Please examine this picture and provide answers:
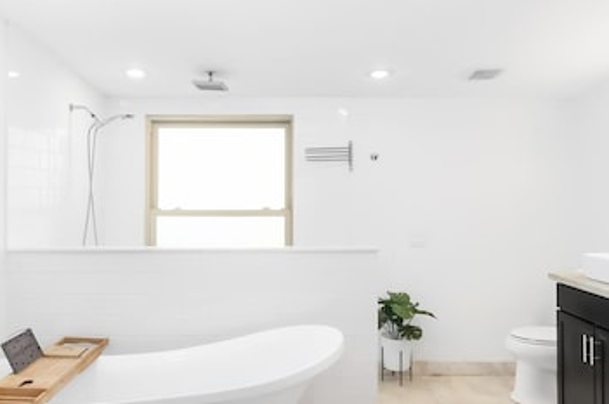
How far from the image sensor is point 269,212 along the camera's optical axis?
4.24 m

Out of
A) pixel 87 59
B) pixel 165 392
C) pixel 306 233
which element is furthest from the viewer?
pixel 306 233

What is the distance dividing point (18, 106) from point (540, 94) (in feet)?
11.5

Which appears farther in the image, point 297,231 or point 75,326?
point 297,231

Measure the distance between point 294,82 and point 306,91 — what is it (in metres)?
0.25

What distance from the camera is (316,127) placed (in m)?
4.10

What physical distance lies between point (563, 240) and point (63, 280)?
351cm

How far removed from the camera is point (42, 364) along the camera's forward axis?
229 centimetres

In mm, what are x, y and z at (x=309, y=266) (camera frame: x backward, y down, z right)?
(-2610, 325, 40)

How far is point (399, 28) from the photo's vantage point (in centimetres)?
254

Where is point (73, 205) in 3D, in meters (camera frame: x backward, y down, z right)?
(-3.64, 0.02, -1.52)

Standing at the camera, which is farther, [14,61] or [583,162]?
[583,162]

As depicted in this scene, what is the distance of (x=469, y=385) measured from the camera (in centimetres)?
367

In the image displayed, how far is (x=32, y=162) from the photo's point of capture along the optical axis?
9.88 ft

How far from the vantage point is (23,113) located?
2.91 metres

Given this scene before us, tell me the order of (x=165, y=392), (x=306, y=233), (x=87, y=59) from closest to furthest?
(x=165, y=392) < (x=87, y=59) < (x=306, y=233)

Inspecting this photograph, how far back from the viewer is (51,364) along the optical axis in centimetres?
229

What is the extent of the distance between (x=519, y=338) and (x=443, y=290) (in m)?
0.88

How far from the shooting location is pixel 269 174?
4.28 m

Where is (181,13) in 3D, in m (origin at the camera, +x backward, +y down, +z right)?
(-2.47, -0.90, -0.57)

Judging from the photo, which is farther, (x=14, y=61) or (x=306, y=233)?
(x=306, y=233)

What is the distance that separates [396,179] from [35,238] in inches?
97.4

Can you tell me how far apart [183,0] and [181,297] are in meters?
1.43
